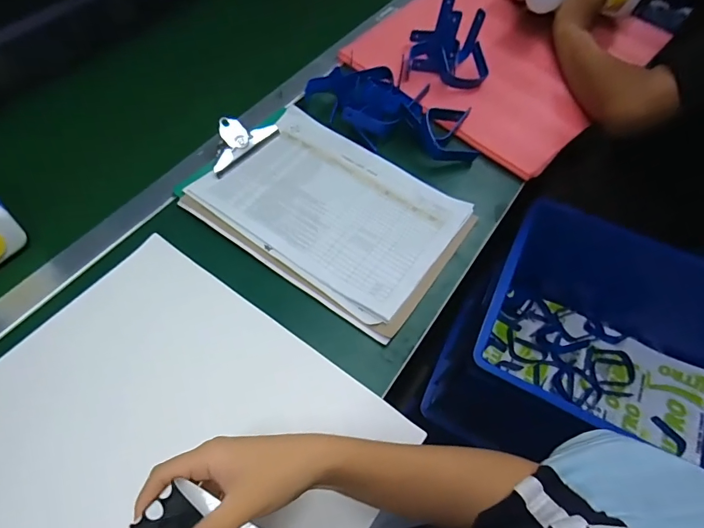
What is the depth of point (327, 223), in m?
0.503
